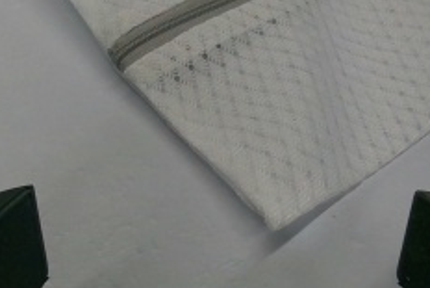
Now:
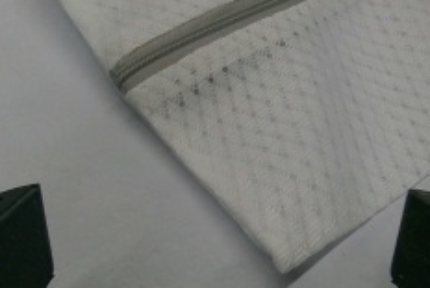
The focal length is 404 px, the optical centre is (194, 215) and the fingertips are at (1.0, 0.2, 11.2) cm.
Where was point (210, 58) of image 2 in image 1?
[204, 36]
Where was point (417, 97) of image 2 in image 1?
[406, 69]
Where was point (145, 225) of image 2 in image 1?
[142, 192]
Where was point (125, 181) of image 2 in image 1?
[123, 152]
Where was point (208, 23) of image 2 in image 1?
[202, 3]
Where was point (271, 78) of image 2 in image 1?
[263, 54]
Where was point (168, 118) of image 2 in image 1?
[164, 92]
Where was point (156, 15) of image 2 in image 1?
out of view
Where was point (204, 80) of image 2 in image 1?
[199, 56]
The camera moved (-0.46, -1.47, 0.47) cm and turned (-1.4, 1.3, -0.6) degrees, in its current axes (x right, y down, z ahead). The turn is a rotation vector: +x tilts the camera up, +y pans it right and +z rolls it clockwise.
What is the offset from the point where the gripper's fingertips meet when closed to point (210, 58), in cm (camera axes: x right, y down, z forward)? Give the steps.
Same point in image 1: (204, 36)
Lens distortion: small
With the camera's turn undone = (204, 36) rotated by (1.4, -1.3, 0.6) degrees = (197, 24)
Disparity in y = 24 - 58 = -34 px
Pixels from centre = 24 - 215 = -191 px
Depth = (focal length * move down - pixels from centre * move ahead) / disparity = (404 * (-1.47) - (-191) * 0.47) / (-34) = (-593.88 - (-89.77)) / (-34) = -504.11 / (-34) = 14.8 cm
Right of the camera = (x - centre x) * depth / focal length = (210 - 194) * 14.8 / 404 = 0.6 cm
Down from the camera = (y - centre y) * depth / focal length = (58 - 215) * 14.8 / 404 = -5.8 cm
From the fingertips = (right, down, depth) - fingertips = (0.6, -5.8, 14.8) - (1.0, 0.2, 11.2) = (-0.4, -6.0, 3.6) cm
Is that point where the fingertips would close? no
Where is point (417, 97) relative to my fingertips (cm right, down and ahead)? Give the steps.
Same point in image 1: (406, 69)
Lens distortion: small
With the camera's turn undone = (406, 69) rotated by (1.4, -1.3, 0.6) degrees = (398, 62)
Disparity in y = 62 - 97 = -35 px
Pixels from centre = 62 - 215 = -153 px
Depth = (focal length * move down - pixels from centre * move ahead) / disparity = (404 * (-1.47) - (-153) * 0.47) / (-35) = (-593.88 - (-71.91)) / (-35) = -521.97 / (-35) = 14.9 cm
Right of the camera = (x - centre x) * depth / focal length = (417 - 194) * 14.9 / 404 = 8.2 cm
Down from the camera = (y - centre y) * depth / focal length = (97 - 215) * 14.9 / 404 = -4.4 cm
From the fingertips = (right, down, depth) - fingertips = (8.2, -4.4, 14.9) - (1.0, 0.2, 11.2) = (7.2, -4.6, 3.7) cm
Is that point where the fingertips would close? no
